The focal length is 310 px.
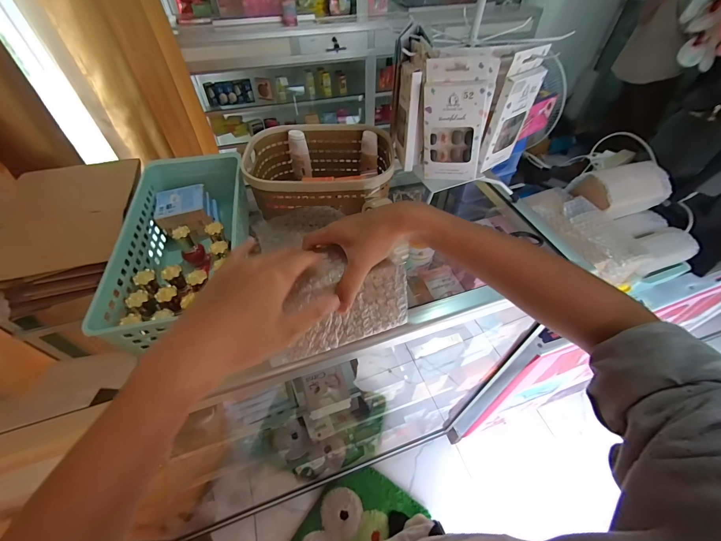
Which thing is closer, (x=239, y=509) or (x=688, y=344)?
(x=688, y=344)

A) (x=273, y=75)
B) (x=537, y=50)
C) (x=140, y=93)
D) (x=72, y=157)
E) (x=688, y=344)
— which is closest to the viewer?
(x=688, y=344)

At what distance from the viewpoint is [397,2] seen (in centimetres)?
171.5

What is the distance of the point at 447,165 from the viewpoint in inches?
16.25

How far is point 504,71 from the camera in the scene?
0.36m

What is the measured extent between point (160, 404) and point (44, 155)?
0.61m

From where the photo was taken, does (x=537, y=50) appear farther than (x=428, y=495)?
No

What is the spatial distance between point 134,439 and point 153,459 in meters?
0.02

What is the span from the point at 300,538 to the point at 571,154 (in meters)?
2.84

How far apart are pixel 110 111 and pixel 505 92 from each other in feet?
3.28

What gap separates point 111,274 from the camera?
33.6 cm

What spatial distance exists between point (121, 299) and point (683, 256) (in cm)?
97.1

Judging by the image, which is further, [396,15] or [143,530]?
[396,15]

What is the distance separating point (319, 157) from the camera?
0.54m

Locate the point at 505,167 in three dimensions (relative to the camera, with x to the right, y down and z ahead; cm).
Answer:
(32.4, -23.1, 69.8)

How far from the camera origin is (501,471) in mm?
1096

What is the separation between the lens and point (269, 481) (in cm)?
110.5

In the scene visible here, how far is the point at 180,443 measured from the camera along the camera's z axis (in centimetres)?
84.1

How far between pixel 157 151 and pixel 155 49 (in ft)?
1.20

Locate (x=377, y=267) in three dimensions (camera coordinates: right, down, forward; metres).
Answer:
(0.017, -0.003, 0.312)

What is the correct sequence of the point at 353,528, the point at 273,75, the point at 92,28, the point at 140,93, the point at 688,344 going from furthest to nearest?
the point at 273,75, the point at 353,528, the point at 140,93, the point at 92,28, the point at 688,344

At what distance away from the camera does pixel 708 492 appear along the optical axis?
17.4 cm

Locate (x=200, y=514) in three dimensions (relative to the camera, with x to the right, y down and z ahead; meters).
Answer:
(-0.521, 0.796, 1.015)
